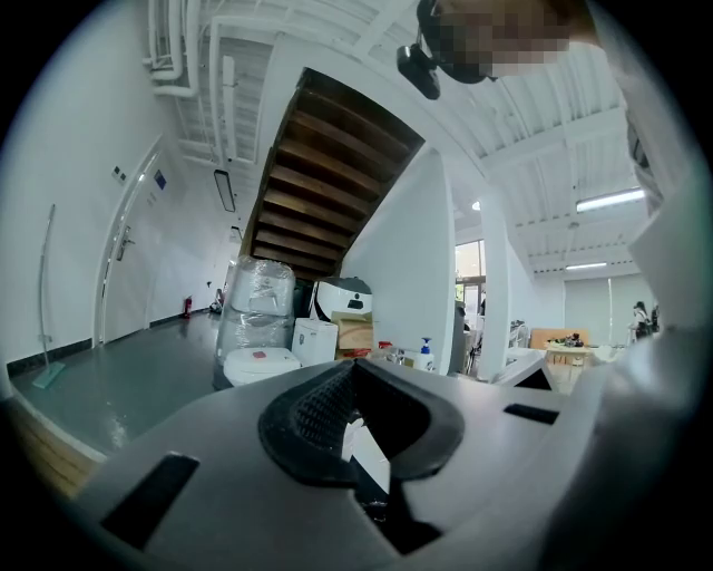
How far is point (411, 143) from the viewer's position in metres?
1.32

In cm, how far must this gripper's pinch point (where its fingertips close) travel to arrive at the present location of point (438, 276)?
119.5

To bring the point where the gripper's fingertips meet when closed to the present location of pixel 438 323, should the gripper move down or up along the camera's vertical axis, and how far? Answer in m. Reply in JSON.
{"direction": "down", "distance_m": 0.240}

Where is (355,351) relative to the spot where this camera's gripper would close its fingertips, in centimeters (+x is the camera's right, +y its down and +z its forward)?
(-1.1, 44.4, 102.0)

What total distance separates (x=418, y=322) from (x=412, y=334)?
0.330ft

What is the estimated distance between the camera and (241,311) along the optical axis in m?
1.07

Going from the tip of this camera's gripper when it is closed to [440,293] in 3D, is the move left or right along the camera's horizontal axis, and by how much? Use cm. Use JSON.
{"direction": "right", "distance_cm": 58.4}

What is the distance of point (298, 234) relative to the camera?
2022 mm

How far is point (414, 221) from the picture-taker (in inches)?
56.91

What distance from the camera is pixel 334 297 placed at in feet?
4.58

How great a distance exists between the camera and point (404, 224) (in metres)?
1.56

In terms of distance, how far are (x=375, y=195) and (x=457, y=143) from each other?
96.9 cm

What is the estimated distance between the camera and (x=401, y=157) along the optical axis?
4.771 ft

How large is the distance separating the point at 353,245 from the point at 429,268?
1.40 m

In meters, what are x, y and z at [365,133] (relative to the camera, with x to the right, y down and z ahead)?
(0.088, -1.352, 1.232)

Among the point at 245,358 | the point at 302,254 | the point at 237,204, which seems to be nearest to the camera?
the point at 245,358

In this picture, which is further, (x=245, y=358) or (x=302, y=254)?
(x=302, y=254)

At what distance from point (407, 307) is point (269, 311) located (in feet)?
3.56

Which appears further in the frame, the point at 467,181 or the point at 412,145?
the point at 467,181

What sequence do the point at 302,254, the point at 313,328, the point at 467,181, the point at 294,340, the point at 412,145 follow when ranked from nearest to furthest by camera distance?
the point at 313,328
the point at 294,340
the point at 412,145
the point at 467,181
the point at 302,254

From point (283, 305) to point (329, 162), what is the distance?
1.36 metres

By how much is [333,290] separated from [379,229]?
98.1 centimetres

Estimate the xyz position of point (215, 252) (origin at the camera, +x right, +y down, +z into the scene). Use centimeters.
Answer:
(-320.4, -65.8, 313.3)

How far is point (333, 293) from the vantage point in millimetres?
1408

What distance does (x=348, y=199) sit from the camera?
67.92 inches

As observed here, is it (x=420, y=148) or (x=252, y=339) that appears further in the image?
(x=420, y=148)

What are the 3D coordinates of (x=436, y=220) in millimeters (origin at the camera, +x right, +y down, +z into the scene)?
(648, -498, 1243)
